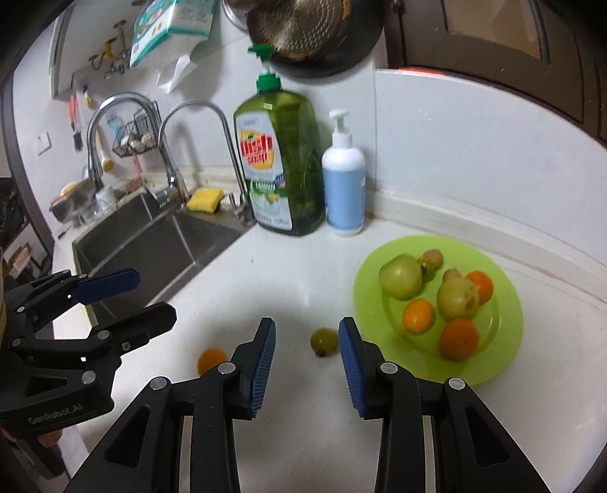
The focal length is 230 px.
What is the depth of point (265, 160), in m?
0.290
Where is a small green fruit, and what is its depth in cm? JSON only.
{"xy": [324, 342], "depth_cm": 20.7}
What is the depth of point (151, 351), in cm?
23.2
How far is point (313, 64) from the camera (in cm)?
25.1
